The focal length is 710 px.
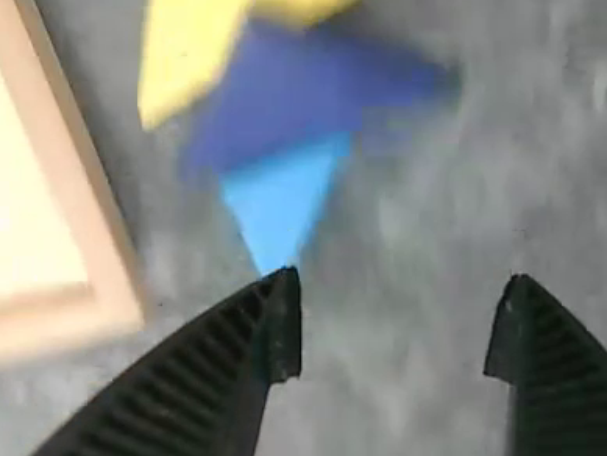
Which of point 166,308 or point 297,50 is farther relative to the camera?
point 166,308

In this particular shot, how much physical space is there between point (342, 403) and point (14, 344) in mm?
88

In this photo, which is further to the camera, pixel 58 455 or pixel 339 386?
pixel 339 386

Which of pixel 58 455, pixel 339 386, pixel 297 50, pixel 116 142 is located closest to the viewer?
pixel 58 455

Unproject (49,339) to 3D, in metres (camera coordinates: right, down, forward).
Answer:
(-0.066, 0.029, 0.189)

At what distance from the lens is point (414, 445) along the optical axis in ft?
0.661

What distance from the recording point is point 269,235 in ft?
0.571

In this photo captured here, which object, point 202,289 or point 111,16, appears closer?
point 111,16

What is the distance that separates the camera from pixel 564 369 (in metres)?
0.102

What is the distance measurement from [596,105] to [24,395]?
171mm

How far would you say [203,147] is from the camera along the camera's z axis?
0.541 ft

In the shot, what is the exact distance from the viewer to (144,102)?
16.7 centimetres

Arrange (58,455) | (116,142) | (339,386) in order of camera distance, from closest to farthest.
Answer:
(58,455), (116,142), (339,386)

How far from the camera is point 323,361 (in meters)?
0.194

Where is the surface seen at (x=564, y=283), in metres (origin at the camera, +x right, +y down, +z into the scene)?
(0.065, 0.014, 0.177)

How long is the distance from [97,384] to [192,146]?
0.079 m

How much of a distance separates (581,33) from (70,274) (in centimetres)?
13.7

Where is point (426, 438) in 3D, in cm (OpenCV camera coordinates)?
(3.4, 5.8, 20.0)

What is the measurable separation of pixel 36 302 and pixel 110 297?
0.021m

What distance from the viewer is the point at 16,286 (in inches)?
7.52

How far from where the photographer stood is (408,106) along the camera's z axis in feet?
0.521

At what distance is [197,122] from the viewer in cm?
16.9

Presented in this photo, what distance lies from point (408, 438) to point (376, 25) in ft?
0.371
